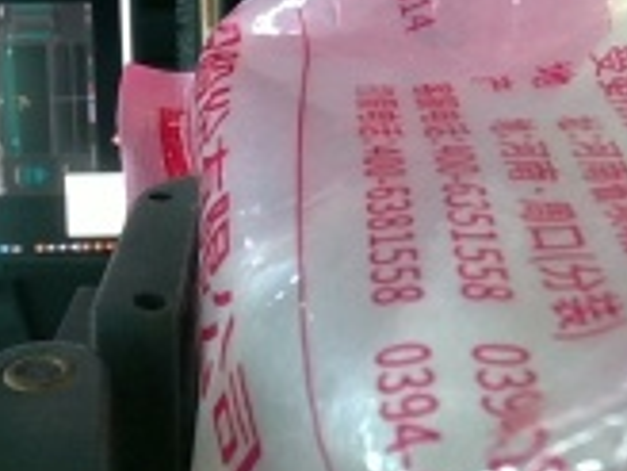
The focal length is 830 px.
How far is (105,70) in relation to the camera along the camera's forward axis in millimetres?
1685

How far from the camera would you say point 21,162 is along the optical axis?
168.6 cm

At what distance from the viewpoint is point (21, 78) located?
1666 millimetres

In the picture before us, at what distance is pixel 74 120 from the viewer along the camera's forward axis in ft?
5.528

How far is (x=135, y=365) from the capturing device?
83mm

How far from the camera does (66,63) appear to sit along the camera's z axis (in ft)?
5.482

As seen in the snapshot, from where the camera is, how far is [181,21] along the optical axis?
5.336ft

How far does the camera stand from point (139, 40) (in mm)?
1688
